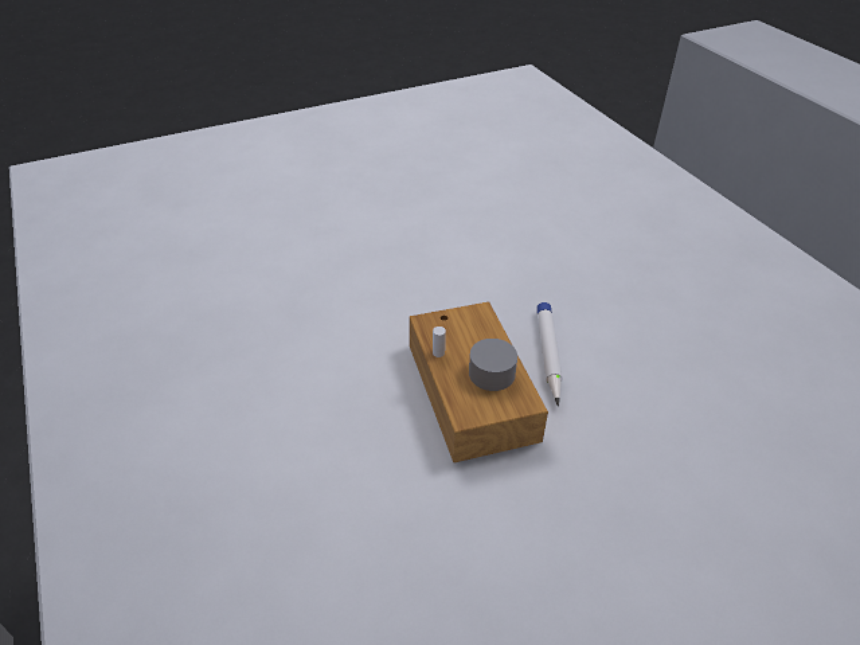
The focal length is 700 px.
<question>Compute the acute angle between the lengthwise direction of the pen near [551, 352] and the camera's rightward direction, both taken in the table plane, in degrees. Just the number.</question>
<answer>89</answer>
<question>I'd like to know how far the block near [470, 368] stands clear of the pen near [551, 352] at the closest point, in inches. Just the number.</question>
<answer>0.7</answer>
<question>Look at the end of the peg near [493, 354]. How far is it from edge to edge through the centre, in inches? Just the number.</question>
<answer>1.1</answer>
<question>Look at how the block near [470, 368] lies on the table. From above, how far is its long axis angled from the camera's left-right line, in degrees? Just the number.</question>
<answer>74</answer>
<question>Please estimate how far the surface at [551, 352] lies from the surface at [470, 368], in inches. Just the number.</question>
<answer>2.8</answer>
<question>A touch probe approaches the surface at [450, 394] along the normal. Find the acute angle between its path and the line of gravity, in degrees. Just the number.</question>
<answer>0</answer>
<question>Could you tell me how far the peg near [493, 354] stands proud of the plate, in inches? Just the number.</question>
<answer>0.6</answer>
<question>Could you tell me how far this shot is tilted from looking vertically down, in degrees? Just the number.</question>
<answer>48</answer>
